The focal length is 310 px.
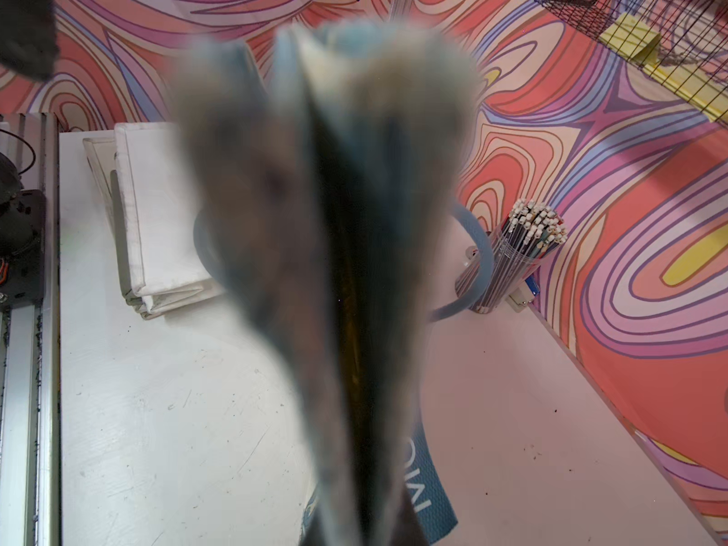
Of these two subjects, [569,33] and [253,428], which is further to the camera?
[569,33]

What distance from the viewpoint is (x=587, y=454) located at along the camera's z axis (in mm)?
450

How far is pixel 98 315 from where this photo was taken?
0.408 m

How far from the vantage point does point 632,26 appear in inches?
11.21

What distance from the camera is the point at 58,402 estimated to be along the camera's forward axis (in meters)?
0.353

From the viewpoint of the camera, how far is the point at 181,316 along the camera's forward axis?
431mm

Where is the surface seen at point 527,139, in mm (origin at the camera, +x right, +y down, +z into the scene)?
(304, -233, 564)

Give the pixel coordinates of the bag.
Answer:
(323,213)

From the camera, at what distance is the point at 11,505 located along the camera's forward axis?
0.976 feet

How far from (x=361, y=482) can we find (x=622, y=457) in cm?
59.8

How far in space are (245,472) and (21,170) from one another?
0.583 meters

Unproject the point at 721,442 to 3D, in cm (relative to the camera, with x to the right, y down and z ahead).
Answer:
(50.1, 22.0, 42.2)

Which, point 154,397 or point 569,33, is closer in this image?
point 154,397

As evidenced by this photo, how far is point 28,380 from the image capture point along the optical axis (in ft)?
1.160

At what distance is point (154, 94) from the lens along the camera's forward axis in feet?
2.130

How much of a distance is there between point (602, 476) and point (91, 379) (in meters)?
0.693

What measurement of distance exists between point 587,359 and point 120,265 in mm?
759

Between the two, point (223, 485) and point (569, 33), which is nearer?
point (223, 485)
